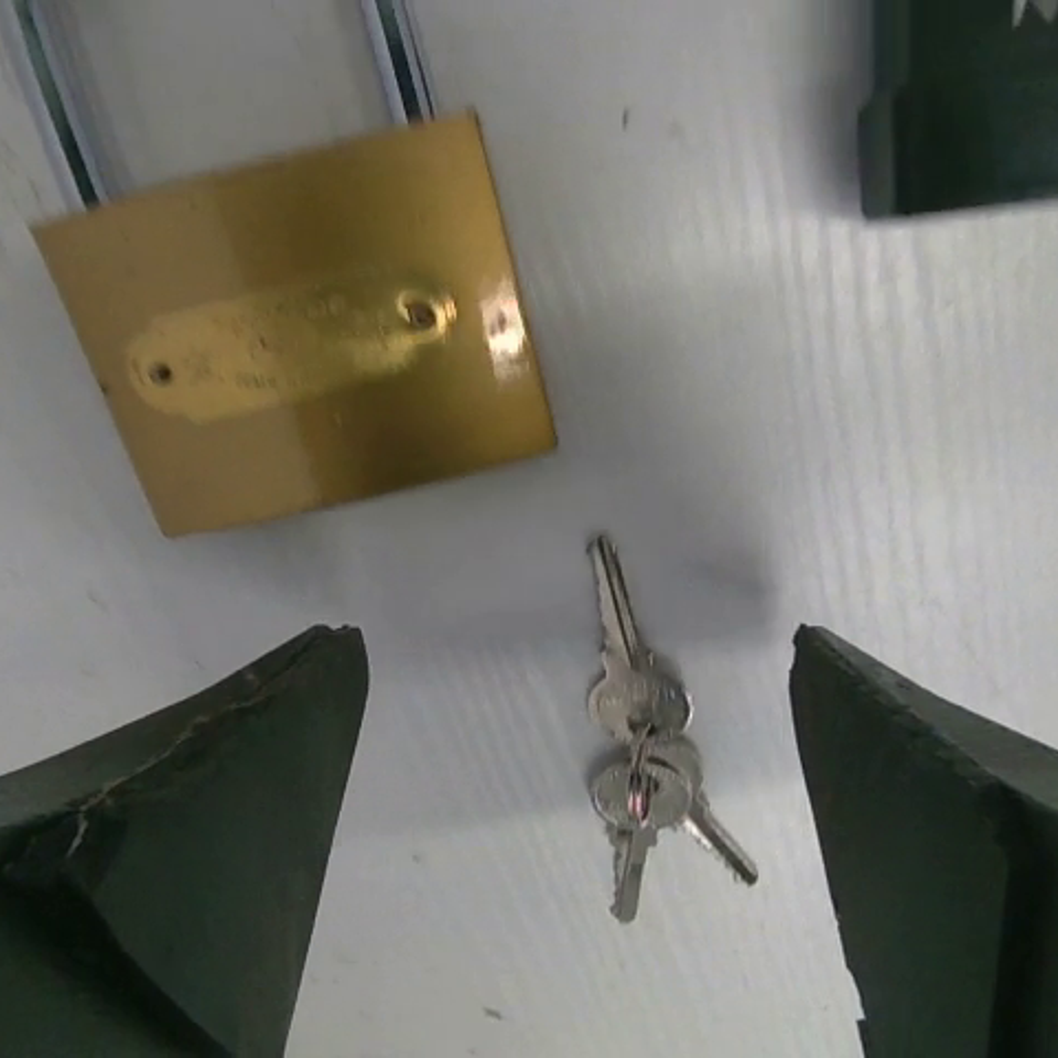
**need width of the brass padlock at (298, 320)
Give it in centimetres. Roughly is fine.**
6 centimetres

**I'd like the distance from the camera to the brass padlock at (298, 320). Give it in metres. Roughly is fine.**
0.12 metres

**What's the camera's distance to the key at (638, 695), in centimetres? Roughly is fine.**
16 centimetres

